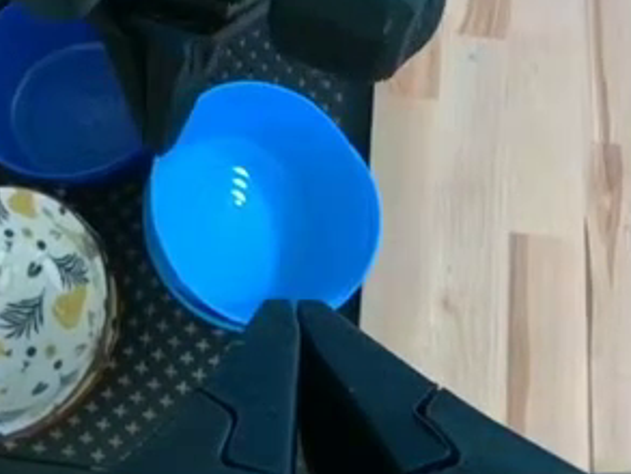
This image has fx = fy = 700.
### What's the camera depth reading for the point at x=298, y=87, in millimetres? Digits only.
435

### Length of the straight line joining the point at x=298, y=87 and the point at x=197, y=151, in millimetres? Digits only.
97

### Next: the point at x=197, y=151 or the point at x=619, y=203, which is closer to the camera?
point at x=197, y=151

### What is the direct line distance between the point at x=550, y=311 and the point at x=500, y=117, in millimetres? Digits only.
121

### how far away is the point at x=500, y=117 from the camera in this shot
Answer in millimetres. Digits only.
441

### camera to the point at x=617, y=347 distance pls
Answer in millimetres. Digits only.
405

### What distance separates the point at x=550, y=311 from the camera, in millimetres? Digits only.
408

